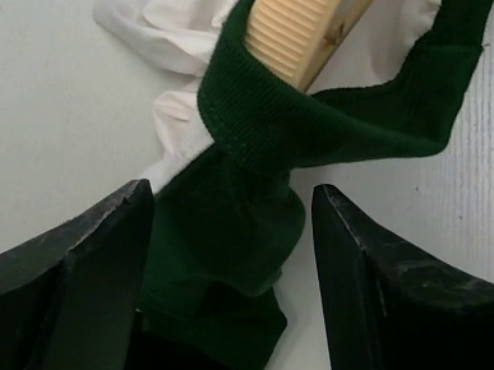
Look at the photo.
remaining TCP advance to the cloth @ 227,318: 47 millimeters.
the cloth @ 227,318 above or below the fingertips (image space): Below.
